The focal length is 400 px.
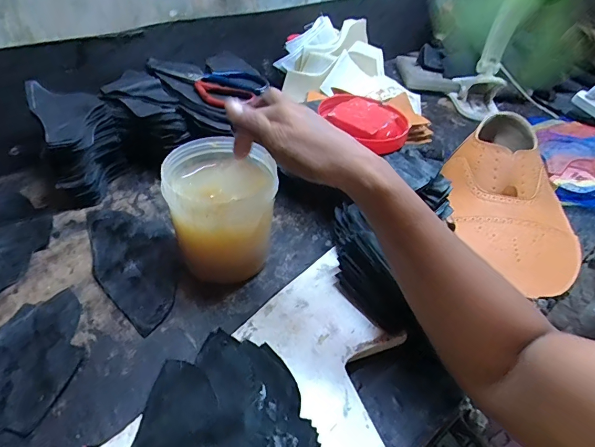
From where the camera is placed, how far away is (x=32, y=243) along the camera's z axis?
48.8 cm

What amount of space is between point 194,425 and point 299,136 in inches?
9.13

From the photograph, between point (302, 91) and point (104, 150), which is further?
point (302, 91)

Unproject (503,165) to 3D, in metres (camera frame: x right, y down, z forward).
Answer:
(0.292, -0.082, 0.565)

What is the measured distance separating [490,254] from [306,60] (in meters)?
0.482

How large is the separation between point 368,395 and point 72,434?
261 mm

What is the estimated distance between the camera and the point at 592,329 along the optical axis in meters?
1.040

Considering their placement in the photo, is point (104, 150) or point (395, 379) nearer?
point (395, 379)

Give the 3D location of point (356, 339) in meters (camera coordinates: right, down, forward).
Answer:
(0.059, 0.116, 0.398)

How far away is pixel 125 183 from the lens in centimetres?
59.0

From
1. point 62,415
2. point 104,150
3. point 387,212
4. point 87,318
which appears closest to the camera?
point 387,212

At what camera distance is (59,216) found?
20.92 inches

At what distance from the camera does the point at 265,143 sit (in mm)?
314

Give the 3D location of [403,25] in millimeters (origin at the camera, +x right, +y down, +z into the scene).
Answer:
(241, -452, 913)

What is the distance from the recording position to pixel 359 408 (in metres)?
0.346

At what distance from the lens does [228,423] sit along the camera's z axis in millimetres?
302

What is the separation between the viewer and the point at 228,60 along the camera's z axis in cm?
67.5

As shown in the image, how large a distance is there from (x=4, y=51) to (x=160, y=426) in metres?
0.568

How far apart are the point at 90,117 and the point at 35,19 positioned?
183 mm

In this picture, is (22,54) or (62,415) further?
(22,54)

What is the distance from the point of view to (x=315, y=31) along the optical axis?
73.9 centimetres

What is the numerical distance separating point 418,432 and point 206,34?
2.205 ft

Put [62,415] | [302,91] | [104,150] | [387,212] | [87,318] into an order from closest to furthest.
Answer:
1. [387,212]
2. [62,415]
3. [87,318]
4. [104,150]
5. [302,91]
